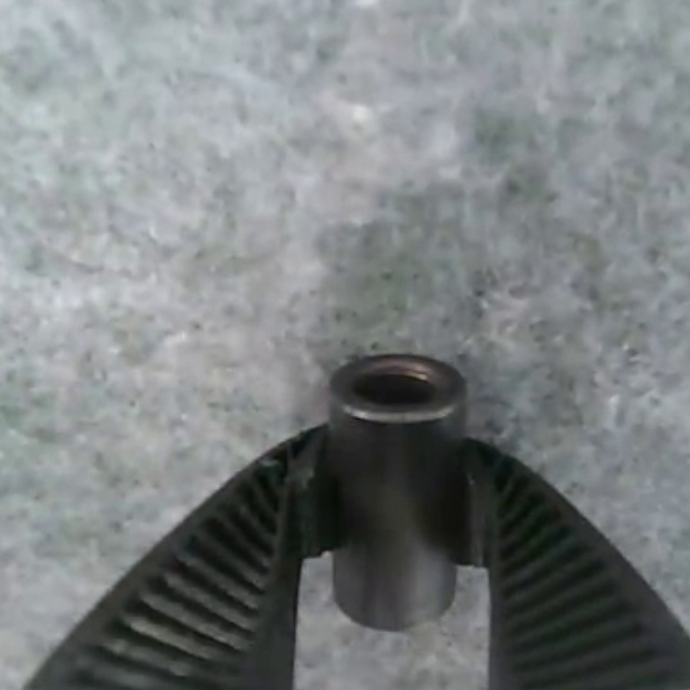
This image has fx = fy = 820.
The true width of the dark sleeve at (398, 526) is 1.9 cm.
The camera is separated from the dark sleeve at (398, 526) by 10.9 cm.
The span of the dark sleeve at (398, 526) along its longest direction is 3.8 cm.
